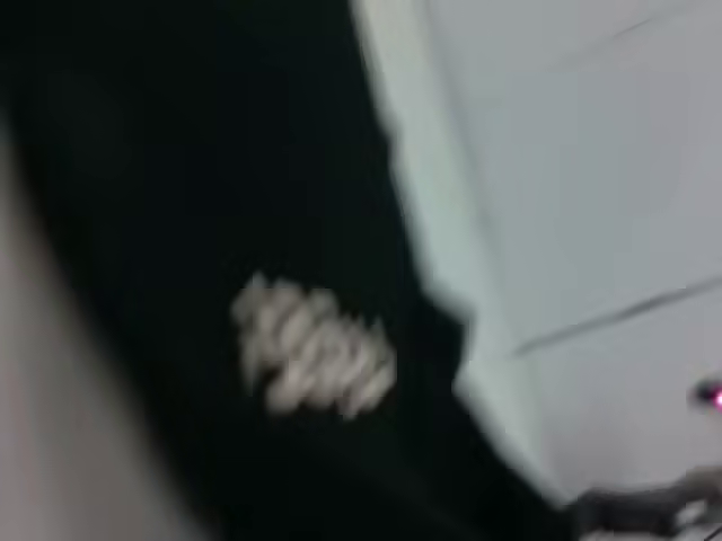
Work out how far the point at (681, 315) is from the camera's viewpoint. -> 919 millimetres.
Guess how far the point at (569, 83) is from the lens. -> 1060 millimetres.
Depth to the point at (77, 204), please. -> 242 millimetres.
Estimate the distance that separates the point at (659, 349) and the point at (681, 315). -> 55 millimetres.
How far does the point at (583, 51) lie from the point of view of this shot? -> 1058 millimetres.
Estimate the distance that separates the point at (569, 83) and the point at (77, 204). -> 961 millimetres.
